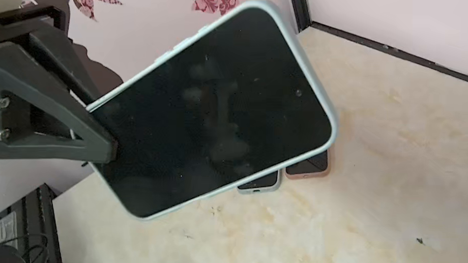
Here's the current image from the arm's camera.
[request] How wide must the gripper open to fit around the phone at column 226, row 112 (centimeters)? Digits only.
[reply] 7.5
